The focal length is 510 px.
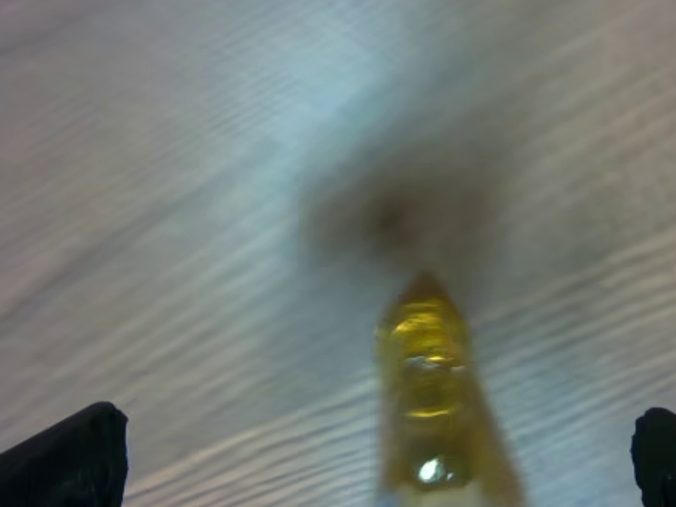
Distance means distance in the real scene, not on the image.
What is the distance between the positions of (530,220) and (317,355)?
122 mm

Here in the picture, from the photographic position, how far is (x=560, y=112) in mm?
216

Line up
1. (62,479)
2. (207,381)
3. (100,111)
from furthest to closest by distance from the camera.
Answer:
(207,381)
(100,111)
(62,479)

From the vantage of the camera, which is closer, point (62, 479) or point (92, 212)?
point (62, 479)

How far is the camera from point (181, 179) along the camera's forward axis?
0.240 metres

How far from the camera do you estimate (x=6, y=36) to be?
0.765 ft

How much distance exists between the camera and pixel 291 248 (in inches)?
9.53

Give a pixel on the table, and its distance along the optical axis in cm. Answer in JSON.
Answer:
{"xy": [132, 156], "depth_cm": 24.0}

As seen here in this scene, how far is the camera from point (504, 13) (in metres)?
0.209

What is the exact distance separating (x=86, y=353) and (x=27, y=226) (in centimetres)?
6.7

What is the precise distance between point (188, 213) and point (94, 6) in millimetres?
96

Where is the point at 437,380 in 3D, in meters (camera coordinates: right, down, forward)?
(0.043, 0.055, 0.216)

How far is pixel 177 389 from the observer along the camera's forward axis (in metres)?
0.265

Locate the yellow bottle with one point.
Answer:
(431, 389)

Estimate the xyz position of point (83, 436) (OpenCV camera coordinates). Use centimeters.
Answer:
(-4.1, 3.0, 8.7)

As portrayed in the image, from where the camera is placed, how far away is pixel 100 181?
244 millimetres

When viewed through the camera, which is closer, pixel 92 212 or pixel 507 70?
pixel 507 70

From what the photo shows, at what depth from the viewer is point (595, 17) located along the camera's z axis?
206mm

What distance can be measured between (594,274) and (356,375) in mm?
126
